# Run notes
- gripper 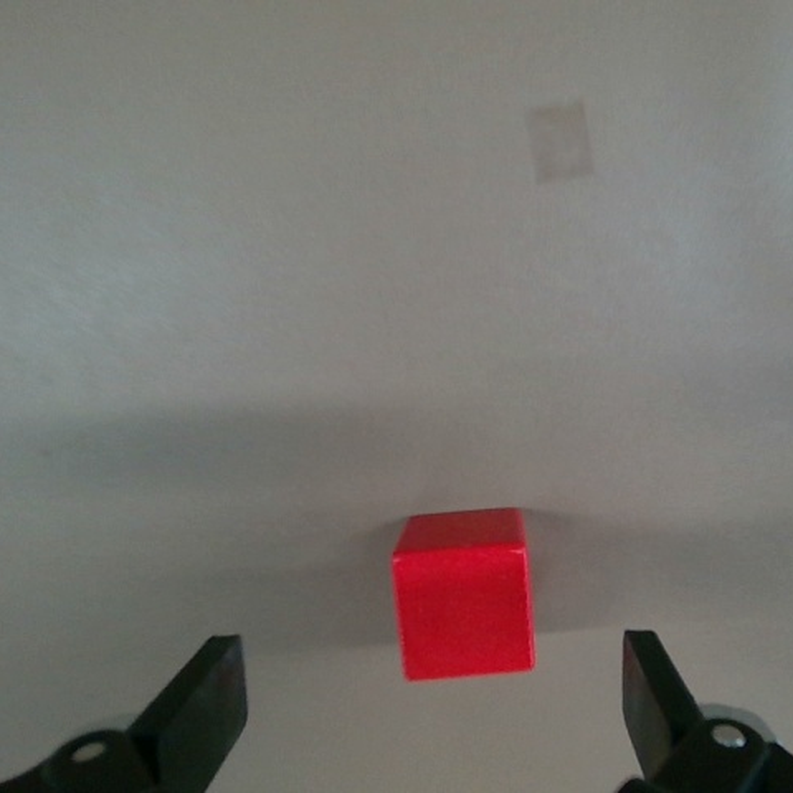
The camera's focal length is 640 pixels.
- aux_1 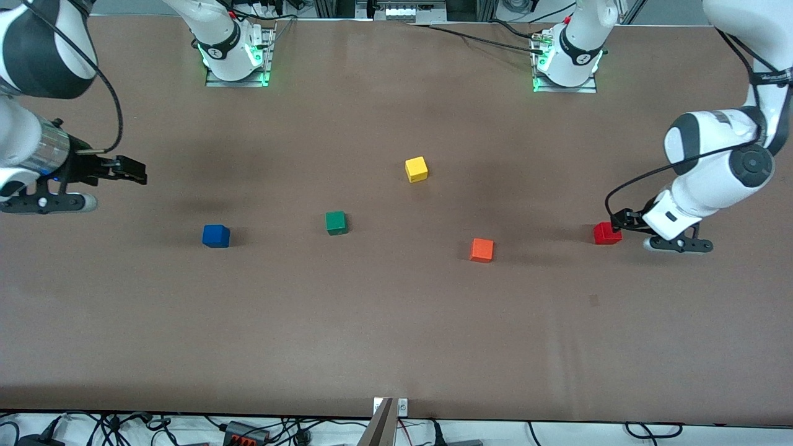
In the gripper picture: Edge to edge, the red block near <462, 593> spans 5.0 centimeters.
